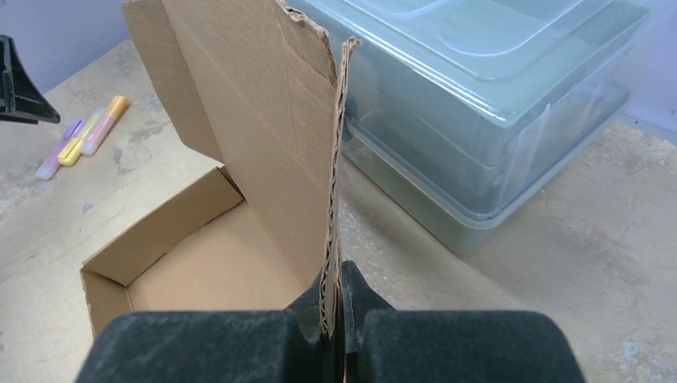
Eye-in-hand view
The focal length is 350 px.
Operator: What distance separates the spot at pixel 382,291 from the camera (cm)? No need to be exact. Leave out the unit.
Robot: 37
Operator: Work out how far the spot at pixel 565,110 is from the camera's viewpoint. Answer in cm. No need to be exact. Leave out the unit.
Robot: 24
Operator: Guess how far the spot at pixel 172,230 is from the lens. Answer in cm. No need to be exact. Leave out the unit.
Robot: 42
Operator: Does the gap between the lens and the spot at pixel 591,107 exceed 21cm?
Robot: Yes.
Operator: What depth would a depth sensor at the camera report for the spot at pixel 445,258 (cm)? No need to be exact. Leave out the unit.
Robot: 38
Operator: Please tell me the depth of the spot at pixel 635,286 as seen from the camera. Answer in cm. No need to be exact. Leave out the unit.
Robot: 33
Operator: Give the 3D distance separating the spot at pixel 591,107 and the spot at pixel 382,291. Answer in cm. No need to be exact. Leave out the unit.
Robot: 25
